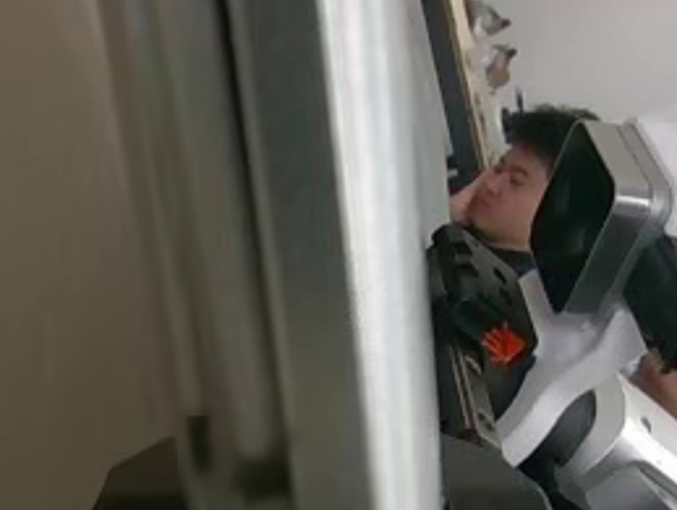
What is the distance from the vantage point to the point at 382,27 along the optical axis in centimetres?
6.0

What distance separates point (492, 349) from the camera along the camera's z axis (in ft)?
0.893

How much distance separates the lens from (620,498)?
0.313 metres

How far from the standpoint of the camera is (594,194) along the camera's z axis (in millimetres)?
265

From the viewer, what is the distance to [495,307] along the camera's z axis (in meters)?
0.273

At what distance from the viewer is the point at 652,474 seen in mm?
310

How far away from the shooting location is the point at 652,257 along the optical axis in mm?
267
